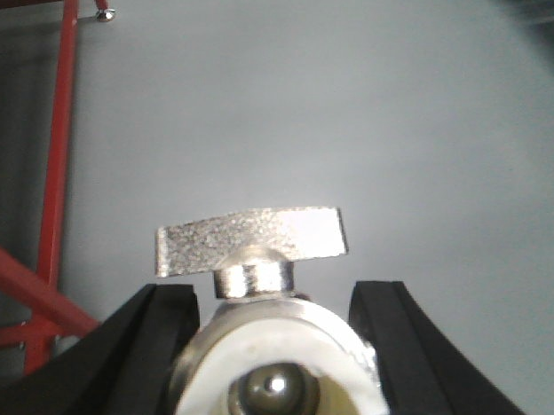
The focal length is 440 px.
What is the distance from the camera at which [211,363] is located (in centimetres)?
10.5

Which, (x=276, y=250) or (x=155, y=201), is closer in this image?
(x=276, y=250)

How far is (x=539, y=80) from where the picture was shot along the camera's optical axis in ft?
4.975

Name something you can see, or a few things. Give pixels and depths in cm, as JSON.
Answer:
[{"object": "silver valve", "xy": [251, 239], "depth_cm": 14.4}]

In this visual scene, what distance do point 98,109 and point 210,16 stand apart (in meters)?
0.567

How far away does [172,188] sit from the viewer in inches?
53.92

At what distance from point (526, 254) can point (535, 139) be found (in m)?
0.401

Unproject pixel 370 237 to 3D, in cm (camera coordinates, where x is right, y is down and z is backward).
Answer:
(27.3, 8.6, -129.4)

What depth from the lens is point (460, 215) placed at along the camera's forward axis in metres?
1.321

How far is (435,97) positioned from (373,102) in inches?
8.36

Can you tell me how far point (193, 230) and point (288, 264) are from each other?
0.121 ft

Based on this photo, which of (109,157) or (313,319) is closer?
(313,319)

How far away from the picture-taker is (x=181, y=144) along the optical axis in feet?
4.693

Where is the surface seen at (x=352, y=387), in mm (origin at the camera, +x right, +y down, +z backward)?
(17, 40, -101)

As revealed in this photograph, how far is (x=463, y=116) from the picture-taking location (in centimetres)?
146.0

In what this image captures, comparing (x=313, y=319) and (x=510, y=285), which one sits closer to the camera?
(x=313, y=319)

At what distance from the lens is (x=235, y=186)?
4.460 feet

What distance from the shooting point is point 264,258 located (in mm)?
138
